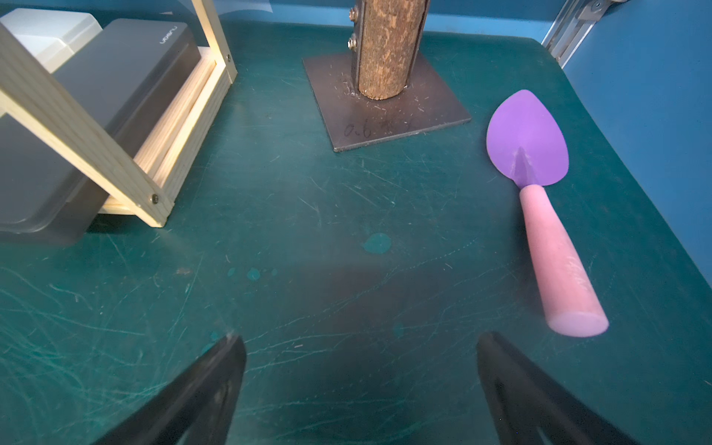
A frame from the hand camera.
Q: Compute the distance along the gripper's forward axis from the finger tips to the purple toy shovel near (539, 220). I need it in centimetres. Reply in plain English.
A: The forward offset of the purple toy shovel near (539, 220) from the gripper's fingertips along the tool axis is 9.6 cm.
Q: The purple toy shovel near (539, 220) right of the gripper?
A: Yes.
